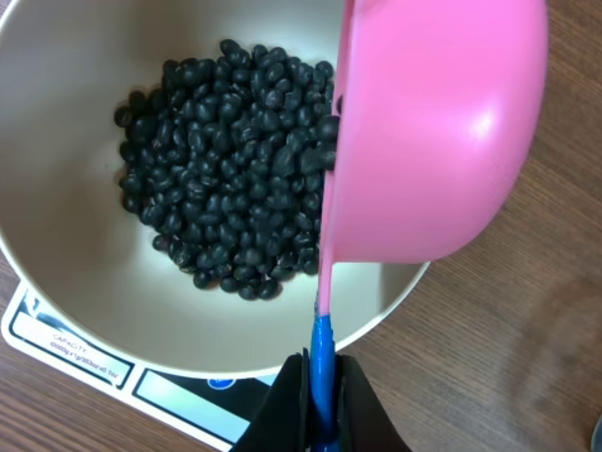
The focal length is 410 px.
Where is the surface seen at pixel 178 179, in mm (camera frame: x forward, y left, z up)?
(195, 57, 22)

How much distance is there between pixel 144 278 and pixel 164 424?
4.20 inches

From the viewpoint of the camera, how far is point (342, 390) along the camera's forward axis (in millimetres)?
74

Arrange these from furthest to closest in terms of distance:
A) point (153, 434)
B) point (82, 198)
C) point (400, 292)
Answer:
point (153, 434)
point (82, 198)
point (400, 292)

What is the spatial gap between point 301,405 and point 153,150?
0.526 feet

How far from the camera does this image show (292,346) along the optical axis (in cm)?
15.6

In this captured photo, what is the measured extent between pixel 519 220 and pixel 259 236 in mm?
167

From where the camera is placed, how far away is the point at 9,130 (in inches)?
5.80

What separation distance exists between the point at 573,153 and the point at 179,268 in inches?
9.73

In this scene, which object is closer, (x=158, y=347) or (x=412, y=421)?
(x=158, y=347)

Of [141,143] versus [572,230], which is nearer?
[141,143]

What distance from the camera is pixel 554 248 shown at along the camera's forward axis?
25.1 centimetres

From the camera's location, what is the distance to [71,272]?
15.6 cm

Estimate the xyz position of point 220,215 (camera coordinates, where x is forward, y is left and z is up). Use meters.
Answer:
(0.192, 0.037, 0.005)

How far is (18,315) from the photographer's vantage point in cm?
22.1

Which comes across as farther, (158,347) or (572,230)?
(572,230)

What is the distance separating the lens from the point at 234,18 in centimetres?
19.0

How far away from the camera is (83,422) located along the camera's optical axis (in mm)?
238

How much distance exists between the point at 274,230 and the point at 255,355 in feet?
0.20

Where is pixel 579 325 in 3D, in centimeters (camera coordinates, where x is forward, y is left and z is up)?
(25.1, -17.9, -6.3)

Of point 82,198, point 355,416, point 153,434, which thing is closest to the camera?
point 355,416

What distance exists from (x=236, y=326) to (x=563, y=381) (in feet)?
0.71

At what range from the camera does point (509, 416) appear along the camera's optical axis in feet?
0.81
